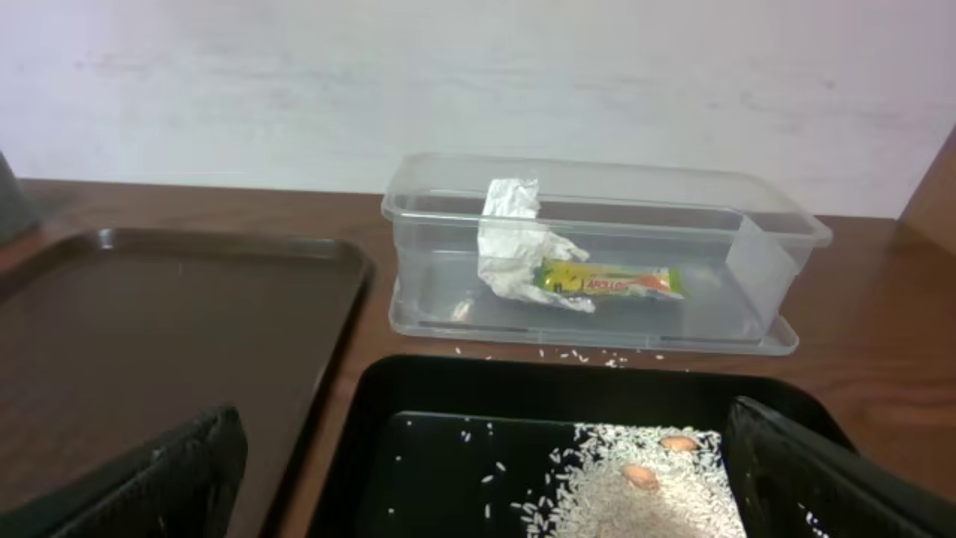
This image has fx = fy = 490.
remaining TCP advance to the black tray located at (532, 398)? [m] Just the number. 0.17
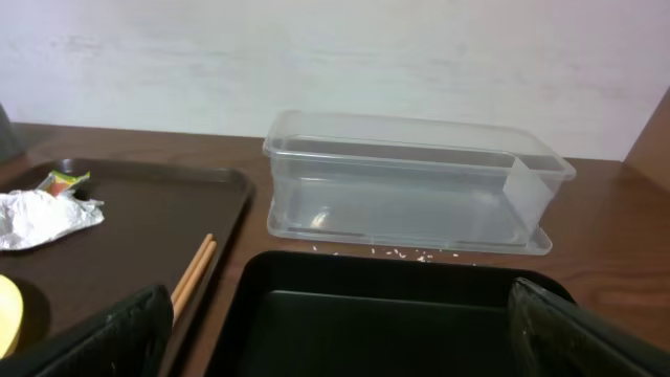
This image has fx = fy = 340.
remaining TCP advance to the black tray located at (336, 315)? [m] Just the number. 0.15
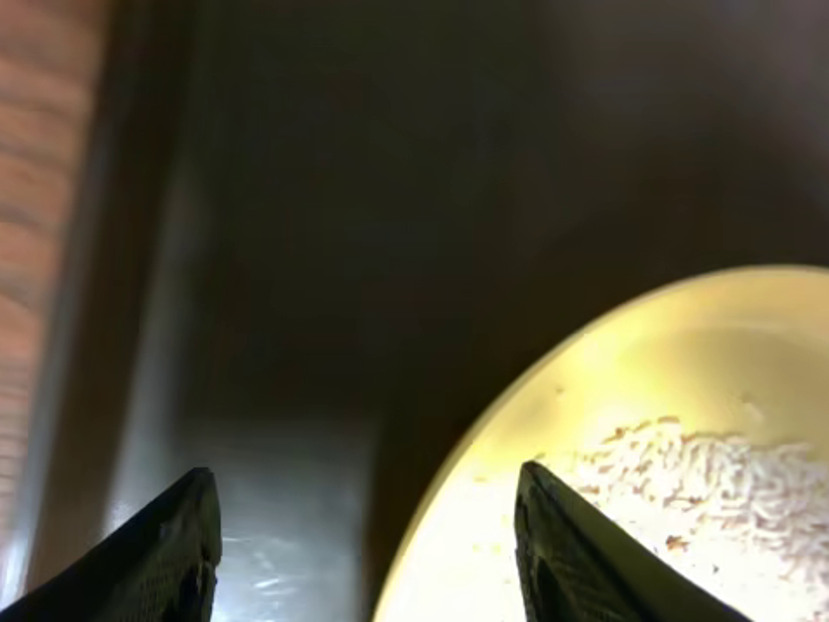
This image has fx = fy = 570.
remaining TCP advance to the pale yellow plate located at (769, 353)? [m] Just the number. 0.05
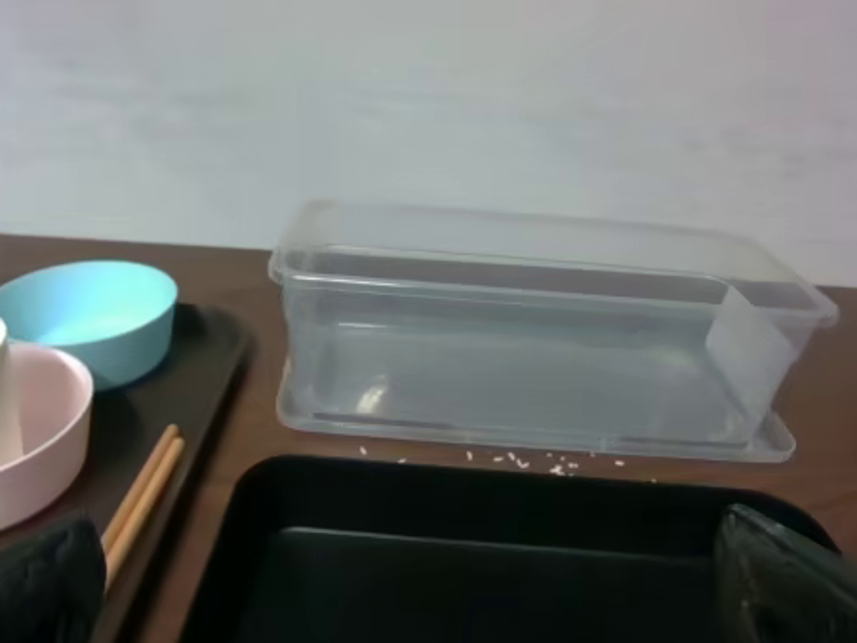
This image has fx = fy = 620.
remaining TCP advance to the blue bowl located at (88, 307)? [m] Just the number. 0.35
